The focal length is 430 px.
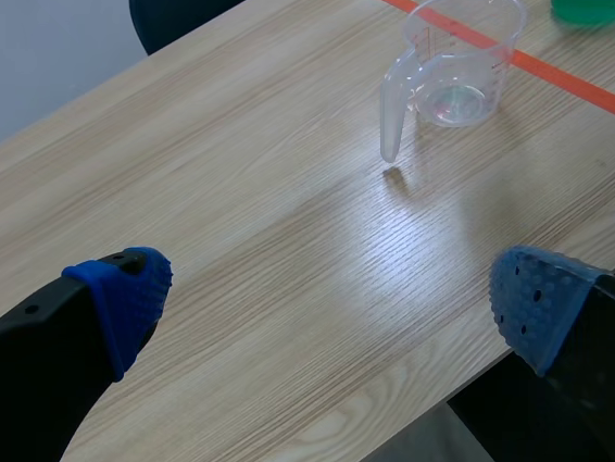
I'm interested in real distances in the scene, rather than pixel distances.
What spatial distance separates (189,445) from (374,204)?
23.8 centimetres

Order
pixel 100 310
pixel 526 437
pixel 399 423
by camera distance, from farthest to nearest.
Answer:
pixel 526 437, pixel 399 423, pixel 100 310

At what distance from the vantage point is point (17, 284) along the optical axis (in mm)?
417

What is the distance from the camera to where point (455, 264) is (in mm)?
326

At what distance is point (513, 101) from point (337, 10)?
0.276 m

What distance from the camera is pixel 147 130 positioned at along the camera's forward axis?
1.683 ft

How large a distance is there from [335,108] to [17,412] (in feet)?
1.406

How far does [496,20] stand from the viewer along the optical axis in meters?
0.374

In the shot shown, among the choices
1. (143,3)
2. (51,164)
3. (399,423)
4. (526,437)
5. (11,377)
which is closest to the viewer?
(11,377)

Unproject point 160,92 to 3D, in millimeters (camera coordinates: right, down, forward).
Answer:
(-191, -179, 553)

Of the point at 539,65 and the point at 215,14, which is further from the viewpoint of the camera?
the point at 215,14

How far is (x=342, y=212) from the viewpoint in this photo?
377mm

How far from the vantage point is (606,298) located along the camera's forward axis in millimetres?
78

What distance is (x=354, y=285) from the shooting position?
33.5cm

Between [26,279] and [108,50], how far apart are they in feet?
2.286

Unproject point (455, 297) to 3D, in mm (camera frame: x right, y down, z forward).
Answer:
(108, 48, 311)

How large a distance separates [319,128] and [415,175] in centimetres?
11.8

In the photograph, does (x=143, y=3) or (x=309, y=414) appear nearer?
(x=309, y=414)

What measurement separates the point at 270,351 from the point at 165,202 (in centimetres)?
20.4

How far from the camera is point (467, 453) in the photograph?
2.936 feet

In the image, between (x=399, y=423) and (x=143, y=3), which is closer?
(x=399, y=423)

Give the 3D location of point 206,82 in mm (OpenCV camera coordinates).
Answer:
(-127, -188, 543)

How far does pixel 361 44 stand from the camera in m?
0.511
